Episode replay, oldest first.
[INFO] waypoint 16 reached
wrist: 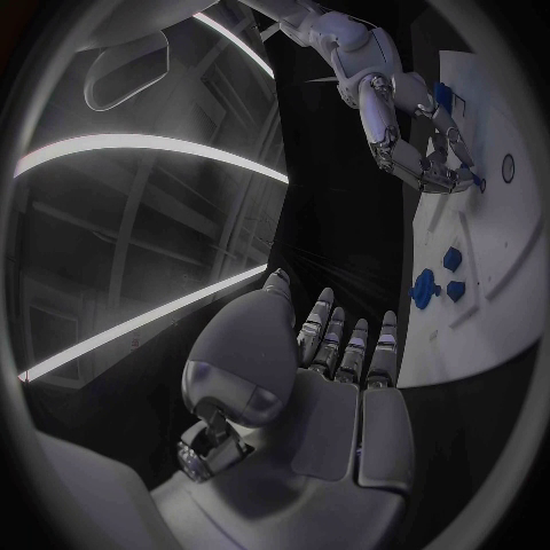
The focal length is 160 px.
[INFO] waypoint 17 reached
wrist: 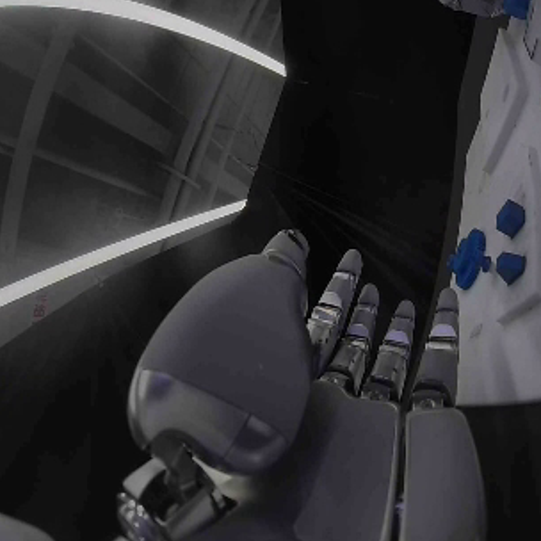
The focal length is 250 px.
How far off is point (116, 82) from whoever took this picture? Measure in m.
About 1.56 metres
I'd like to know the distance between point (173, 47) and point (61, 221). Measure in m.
About 1.67 metres
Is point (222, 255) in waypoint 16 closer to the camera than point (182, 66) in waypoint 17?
No
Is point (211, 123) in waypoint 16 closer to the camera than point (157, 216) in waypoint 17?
Yes
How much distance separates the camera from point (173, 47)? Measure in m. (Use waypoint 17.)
About 1.75 metres
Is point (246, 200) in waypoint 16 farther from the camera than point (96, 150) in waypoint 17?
Yes
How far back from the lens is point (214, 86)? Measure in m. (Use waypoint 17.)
About 2.10 metres
